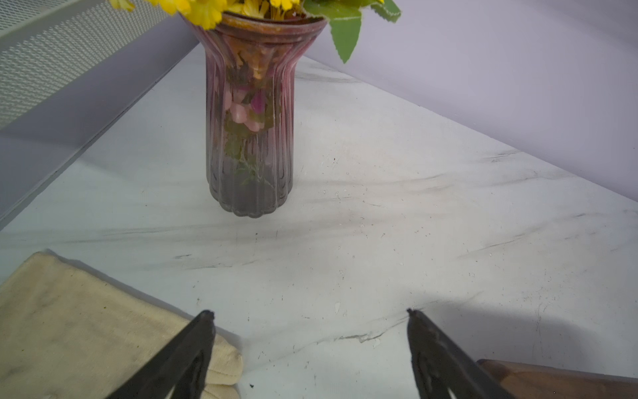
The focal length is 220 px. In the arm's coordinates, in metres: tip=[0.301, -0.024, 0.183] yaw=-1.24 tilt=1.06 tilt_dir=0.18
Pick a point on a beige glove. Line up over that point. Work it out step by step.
Beige glove: at (87, 328)
Spot straight below the gripper: (274, 339)
Gap right in the picture ~ -0.164 m
Gap up in the picture ~ 0.007 m
Picture right, in the arm's axes = (cos(yaw), sin(yaw)) = (cos(-1.24), sin(-1.24)) = (0.325, -0.946)
Picture up, in the arm's axes = (-sin(yaw), cos(yaw)) = (0.946, 0.325)
Move = gap right * picture right + gap up * picture up = -0.164 * (0.325, -0.946) + 0.007 * (0.946, 0.325) = (-0.047, 0.157) m
New position = tip + move = (0.301, -0.024) + (-0.047, 0.157) = (0.254, 0.133) m
Length of the move = sqrt((-0.047)**2 + 0.157**2) = 0.164 m
Lined up already (within 0.02 m)? 0.164 >= 0.02, so no
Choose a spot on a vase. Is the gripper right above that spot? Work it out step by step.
Vase: at (250, 137)
Spot straight below the gripper: (274, 339)
Gap right in the picture ~ -0.044 m
Gap up in the picture ~ 0.126 m
Picture right, in the arm's axes = (cos(yaw), sin(yaw)) = (cos(-1.24), sin(-1.24)) = (0.325, -0.946)
Picture up, in the arm's axes = (-sin(yaw), cos(yaw)) = (0.946, 0.325)
Move = gap right * picture right + gap up * picture up = -0.044 * (0.325, -0.946) + 0.126 * (0.946, 0.325) = (0.105, 0.083) m
New position = tip + move = (0.301, -0.024) + (0.105, 0.083) = (0.406, 0.059) m
Length of the move = sqrt(0.105**2 + 0.083**2) = 0.134 m
Lined up (within 0.02 m)? 0.134 >= 0.02, so no
